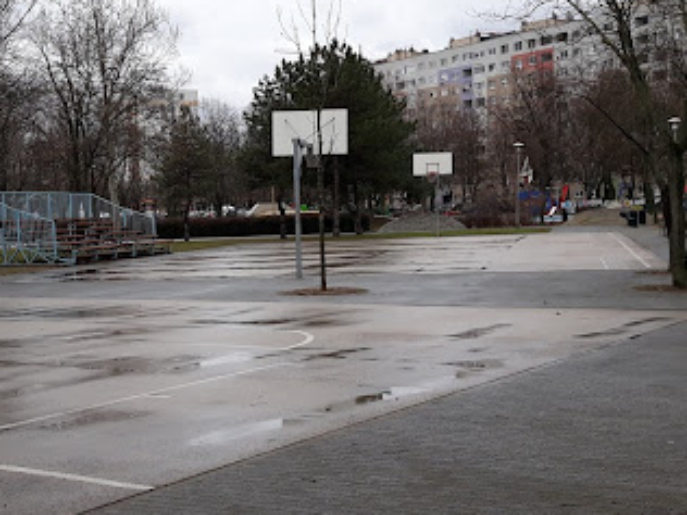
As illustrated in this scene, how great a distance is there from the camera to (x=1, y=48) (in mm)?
38375

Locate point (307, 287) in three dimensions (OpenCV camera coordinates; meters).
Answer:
(-0.87, 0.72, 26.31)

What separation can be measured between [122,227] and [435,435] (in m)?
43.9

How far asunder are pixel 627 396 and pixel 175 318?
36.4ft

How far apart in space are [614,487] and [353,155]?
59.0m

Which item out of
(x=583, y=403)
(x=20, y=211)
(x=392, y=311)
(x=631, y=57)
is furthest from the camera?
(x=20, y=211)

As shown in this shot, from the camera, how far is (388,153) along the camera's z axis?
66.4m

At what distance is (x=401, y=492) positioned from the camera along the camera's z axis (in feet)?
23.0

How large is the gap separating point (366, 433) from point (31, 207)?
126ft

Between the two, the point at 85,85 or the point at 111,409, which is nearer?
the point at 111,409

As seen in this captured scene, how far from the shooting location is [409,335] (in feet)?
53.5

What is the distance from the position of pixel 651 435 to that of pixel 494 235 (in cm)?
5140

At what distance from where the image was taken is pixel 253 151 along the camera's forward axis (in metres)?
67.1

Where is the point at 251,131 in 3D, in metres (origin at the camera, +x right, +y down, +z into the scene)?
(-5.83, -7.92, 69.17)

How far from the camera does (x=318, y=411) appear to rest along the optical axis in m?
10.1

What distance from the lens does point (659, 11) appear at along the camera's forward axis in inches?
1067

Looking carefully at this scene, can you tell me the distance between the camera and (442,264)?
115 feet

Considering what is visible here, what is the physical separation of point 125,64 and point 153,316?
37.6 metres

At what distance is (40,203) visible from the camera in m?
45.4

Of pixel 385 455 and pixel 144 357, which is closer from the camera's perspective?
pixel 385 455

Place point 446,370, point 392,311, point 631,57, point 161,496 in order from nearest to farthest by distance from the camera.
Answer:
point 161,496
point 446,370
point 392,311
point 631,57

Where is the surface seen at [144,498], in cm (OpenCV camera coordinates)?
(-127, 154, 696)

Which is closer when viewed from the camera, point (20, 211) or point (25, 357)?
point (25, 357)
